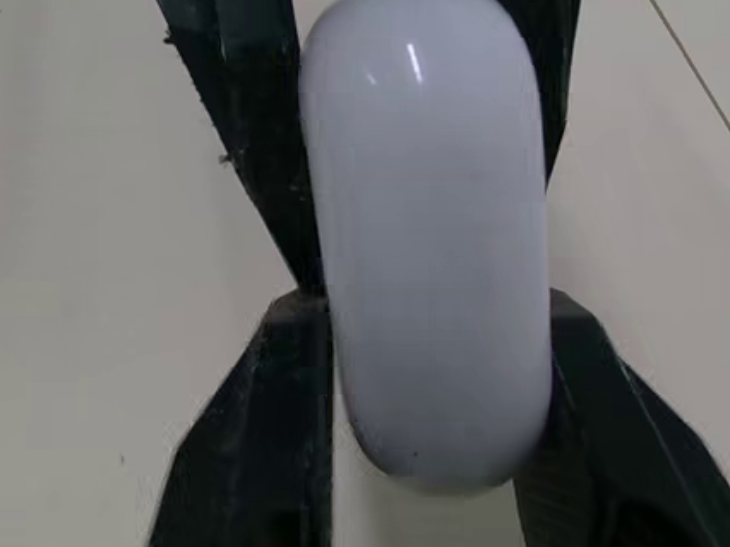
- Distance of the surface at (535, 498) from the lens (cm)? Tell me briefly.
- The depth of the surface at (535, 498) is 7.5cm.
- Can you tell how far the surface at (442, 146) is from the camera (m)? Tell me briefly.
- The surface at (442, 146) sits 0.060m from the camera.
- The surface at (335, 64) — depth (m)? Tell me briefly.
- Seen from the camera, the surface at (335, 64) lies at a depth of 0.061m.
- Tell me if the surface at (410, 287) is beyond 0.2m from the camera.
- No.
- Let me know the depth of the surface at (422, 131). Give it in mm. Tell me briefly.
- The distance from the camera to the surface at (422, 131) is 60mm.
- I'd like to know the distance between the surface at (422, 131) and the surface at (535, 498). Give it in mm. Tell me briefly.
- The straight-line distance between the surface at (422, 131) and the surface at (535, 498) is 43mm.
